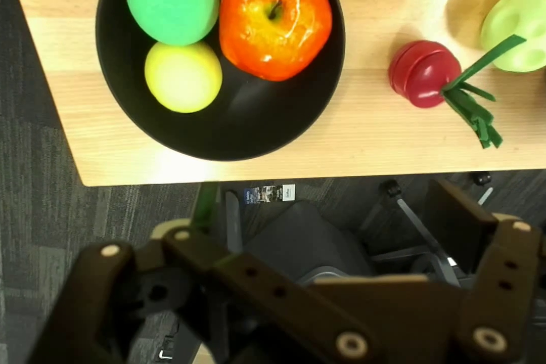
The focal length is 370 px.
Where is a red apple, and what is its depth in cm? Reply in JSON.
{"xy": [274, 31], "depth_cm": 22.4}
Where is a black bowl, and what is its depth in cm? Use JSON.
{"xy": [262, 111], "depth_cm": 32.7}
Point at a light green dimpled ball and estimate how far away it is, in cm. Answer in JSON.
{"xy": [543, 20], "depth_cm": 27.7}
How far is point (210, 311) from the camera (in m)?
0.099
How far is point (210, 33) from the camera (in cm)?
30.6
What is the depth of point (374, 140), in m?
0.384
